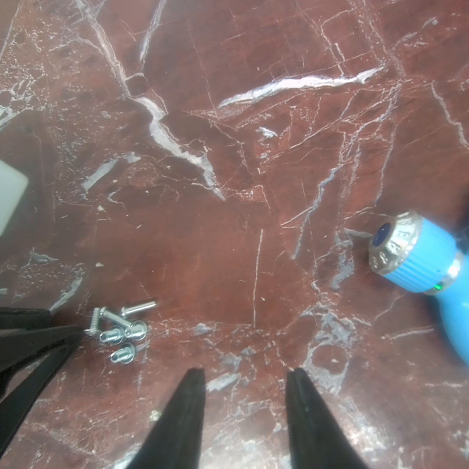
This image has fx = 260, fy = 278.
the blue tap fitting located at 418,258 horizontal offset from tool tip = Right by 8.9 centimeters.
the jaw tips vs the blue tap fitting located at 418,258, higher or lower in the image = Lower.
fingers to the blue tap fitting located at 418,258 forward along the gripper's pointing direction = 5.5 centimeters.
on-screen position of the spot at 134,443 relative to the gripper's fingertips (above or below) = Below.
